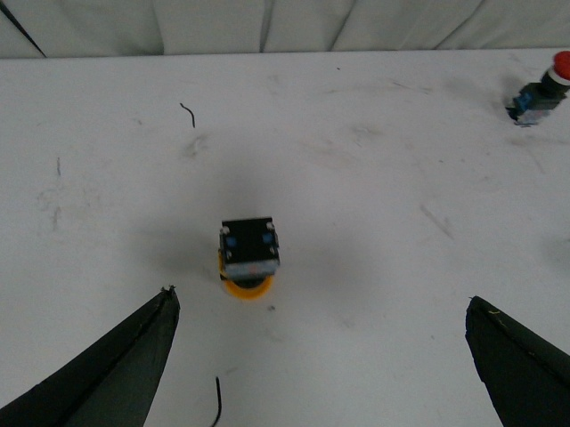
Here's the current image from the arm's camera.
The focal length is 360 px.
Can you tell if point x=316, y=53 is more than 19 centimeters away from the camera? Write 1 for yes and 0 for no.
1
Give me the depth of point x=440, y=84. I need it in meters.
Around 0.424 meters
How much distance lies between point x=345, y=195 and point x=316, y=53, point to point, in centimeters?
Around 19.5 centimeters
